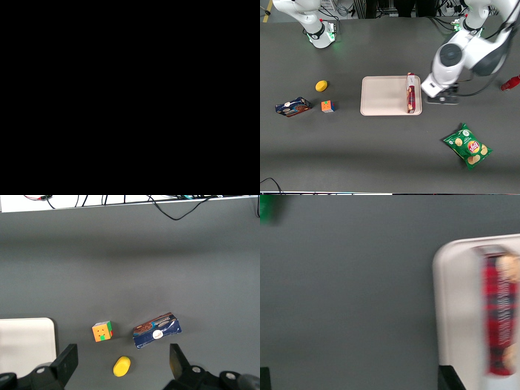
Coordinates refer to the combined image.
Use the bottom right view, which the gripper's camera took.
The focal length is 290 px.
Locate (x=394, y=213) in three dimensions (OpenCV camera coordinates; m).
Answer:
(0.006, -0.104, 0.377)

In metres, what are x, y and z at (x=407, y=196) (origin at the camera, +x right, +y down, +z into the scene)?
(0.022, -0.125, 0.370)

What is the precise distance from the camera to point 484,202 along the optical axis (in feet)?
1.21

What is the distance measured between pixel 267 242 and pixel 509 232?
328mm

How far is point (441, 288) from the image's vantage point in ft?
1.30

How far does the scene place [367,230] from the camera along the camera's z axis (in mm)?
384

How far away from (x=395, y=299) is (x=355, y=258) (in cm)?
8.0

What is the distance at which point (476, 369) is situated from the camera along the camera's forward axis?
42.7cm

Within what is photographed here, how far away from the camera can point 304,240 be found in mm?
392

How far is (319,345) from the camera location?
43.4 cm

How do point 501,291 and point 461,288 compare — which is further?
point 461,288

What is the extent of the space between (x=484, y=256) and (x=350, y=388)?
278 mm

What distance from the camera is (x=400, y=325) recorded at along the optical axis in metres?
0.42

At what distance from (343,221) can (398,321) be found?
0.16 metres

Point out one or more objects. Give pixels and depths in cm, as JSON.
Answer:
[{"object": "box", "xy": [501, 315], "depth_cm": 35.1}]

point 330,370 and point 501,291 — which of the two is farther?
point 330,370

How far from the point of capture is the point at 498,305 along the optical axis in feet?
1.14

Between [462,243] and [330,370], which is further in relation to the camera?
[330,370]
